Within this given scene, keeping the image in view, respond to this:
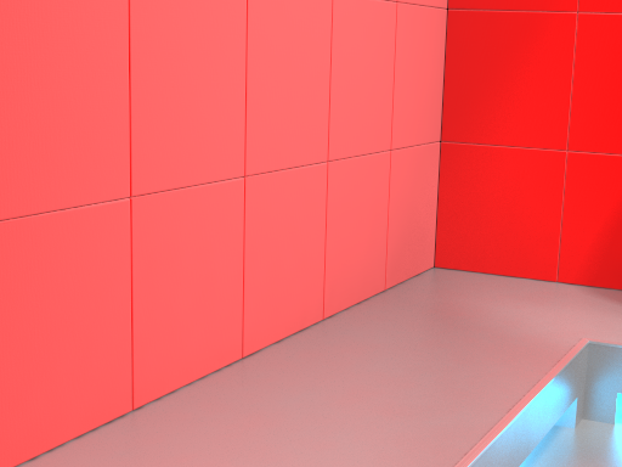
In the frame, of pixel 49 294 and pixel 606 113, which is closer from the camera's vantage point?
pixel 49 294

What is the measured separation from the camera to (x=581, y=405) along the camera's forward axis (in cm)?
323

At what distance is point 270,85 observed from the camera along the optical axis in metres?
2.95

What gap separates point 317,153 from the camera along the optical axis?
325cm

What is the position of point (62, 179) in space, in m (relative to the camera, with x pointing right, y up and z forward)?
(-0.50, 0.11, 2.22)

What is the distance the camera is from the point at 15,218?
2113 mm

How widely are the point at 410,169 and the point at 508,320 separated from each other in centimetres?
75

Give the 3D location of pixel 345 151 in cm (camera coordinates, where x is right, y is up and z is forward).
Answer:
(11, 26, 342)

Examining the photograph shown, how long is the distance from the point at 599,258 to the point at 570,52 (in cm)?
76

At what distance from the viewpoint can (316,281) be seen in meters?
3.33

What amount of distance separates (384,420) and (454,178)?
1.86m

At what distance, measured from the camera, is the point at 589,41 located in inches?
153

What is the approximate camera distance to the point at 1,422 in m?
2.13

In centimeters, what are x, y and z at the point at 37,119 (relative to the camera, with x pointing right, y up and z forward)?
(-53, 22, 214)

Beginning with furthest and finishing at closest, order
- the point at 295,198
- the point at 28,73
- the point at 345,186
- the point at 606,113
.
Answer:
the point at 606,113 → the point at 345,186 → the point at 295,198 → the point at 28,73

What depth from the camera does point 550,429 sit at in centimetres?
317

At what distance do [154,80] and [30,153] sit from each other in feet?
1.42

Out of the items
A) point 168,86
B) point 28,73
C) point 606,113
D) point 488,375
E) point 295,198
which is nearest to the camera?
point 28,73

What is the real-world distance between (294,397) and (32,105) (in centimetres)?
97

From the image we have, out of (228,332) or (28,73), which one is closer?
(28,73)

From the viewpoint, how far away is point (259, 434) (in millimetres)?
2384

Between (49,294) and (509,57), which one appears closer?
(49,294)

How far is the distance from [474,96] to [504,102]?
124 mm
